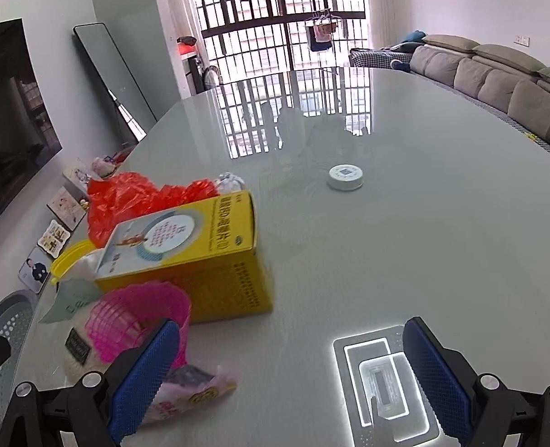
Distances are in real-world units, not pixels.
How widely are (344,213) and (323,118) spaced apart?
290 millimetres

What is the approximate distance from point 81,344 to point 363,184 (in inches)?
11.70

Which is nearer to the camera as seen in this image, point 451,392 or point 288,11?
point 451,392

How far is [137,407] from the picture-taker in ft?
0.21

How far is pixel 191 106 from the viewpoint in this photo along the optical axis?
2.618 ft

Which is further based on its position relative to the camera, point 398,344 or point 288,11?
point 288,11

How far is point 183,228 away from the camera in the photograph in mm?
174

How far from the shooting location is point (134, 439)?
0.12m

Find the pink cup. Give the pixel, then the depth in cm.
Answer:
(140, 322), 13.4 cm

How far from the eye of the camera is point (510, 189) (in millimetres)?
254

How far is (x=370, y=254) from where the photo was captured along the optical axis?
21.6cm

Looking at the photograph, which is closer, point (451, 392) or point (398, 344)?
point (451, 392)

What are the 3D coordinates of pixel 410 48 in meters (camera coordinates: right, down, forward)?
(1.449, -1.994, 2.375)

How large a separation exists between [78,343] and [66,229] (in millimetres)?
1244

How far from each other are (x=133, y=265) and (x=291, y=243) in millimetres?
134

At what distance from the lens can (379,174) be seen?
12.16 inches

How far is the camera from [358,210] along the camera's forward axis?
0.859 feet

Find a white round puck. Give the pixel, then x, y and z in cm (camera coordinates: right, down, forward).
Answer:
[345,176], at (7.6, -5.1, 29.1)

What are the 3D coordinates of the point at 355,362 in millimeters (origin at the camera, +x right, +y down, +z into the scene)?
(49, 84, 149)

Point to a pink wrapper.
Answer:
[190, 394]
